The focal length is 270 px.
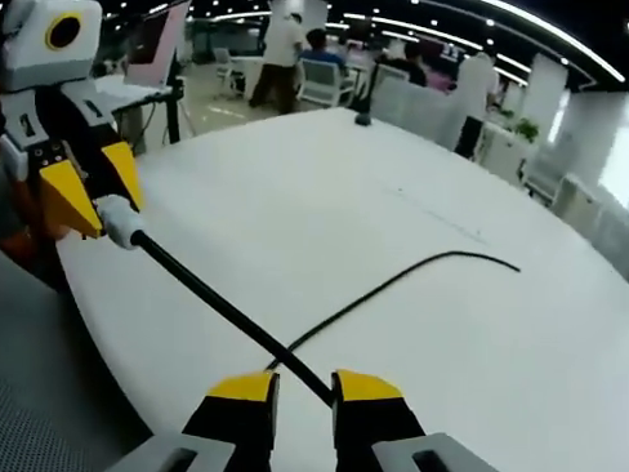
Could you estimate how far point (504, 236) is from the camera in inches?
21.32

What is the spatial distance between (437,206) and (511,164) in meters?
2.959

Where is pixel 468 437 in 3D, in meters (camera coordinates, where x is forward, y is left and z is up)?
(0.199, -0.173, -0.216)

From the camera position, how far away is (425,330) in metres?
0.309

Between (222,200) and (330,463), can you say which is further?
(222,200)

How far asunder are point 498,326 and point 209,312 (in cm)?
40.1

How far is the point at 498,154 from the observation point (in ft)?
8.485

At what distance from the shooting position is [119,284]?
0.886 feet

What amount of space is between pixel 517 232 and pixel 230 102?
4140 millimetres

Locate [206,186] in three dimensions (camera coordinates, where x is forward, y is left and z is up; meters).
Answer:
(0.470, 0.198, 0.093)

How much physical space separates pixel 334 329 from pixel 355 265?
113 mm

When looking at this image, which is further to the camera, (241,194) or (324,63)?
(324,63)

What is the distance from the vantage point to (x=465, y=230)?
0.520 meters

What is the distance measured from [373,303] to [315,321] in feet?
0.268

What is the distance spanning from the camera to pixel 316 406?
8.62 inches

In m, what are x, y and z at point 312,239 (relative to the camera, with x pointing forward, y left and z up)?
(0.407, 0.003, -0.005)

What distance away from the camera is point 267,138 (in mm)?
702

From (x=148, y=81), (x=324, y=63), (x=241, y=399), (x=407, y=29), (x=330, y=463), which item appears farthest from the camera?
(x=407, y=29)

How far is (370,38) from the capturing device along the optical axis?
2.947 m

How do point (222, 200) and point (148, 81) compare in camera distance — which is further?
point (148, 81)

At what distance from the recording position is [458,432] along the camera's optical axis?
205 mm

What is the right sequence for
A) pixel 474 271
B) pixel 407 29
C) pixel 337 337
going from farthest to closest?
pixel 407 29, pixel 474 271, pixel 337 337

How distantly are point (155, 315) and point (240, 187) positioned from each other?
0.956ft
